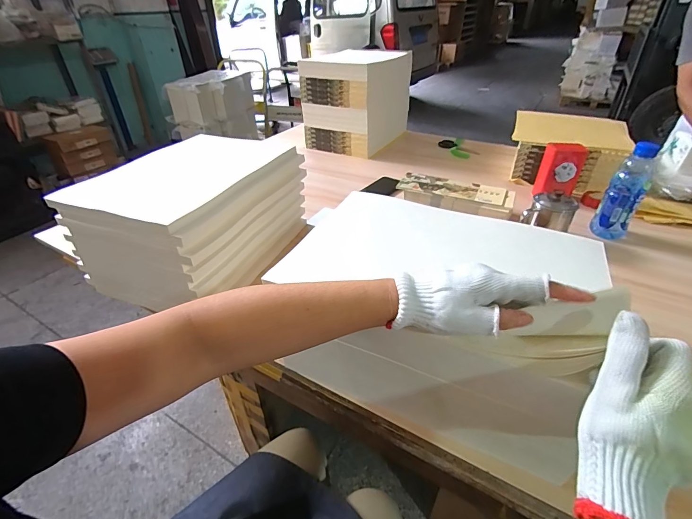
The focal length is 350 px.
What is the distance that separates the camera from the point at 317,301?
33.5 cm

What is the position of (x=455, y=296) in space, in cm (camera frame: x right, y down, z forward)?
(9.8, 3.3, 31.5)

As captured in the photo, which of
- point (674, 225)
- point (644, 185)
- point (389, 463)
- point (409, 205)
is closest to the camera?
point (409, 205)

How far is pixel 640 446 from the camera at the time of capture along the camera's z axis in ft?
0.772

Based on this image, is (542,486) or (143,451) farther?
(143,451)

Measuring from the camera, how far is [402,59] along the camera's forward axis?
1201mm

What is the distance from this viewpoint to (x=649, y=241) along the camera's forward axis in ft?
2.605

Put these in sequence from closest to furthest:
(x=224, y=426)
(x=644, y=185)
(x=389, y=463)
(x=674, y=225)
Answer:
(x=644, y=185), (x=674, y=225), (x=389, y=463), (x=224, y=426)

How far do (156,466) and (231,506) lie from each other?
2.911ft

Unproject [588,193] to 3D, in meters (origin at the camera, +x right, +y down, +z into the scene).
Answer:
(0.648, -0.176, 0.937)

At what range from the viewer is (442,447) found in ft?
1.441

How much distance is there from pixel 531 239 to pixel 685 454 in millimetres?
312

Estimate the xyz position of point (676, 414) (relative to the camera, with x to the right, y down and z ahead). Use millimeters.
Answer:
(225, 106, 239)

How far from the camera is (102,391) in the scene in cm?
25.8

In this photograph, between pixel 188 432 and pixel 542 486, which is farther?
pixel 188 432

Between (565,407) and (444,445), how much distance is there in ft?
0.556

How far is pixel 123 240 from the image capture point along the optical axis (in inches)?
21.67

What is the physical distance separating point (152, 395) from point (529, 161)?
105.7cm

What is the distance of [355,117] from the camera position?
1145 millimetres

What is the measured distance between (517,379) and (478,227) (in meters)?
0.264

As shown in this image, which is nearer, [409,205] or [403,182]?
[409,205]

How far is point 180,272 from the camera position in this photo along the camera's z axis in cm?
53.9

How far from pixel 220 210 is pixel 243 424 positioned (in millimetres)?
688
